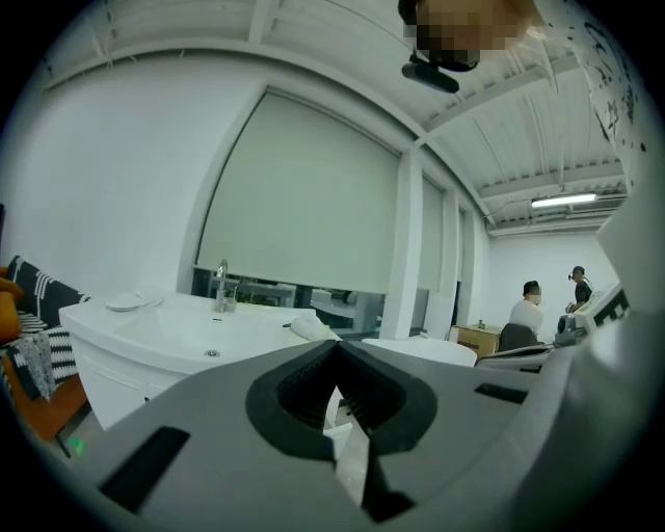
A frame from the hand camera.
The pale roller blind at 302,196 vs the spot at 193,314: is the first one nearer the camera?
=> No
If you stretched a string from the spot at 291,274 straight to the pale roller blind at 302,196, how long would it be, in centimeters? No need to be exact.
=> Measured point to point, the spot at 291,274 and the pale roller blind at 302,196 are 48 cm apart.
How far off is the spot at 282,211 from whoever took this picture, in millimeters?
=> The depth of the spot at 282,211 is 877 mm.
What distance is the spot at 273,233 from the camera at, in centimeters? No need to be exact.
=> The spot at 273,233 has a depth from the camera of 86 cm.
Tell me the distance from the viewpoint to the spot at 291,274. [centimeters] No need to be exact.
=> The spot at 291,274 sits 89 cm from the camera.
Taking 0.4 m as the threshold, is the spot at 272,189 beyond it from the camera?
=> Yes
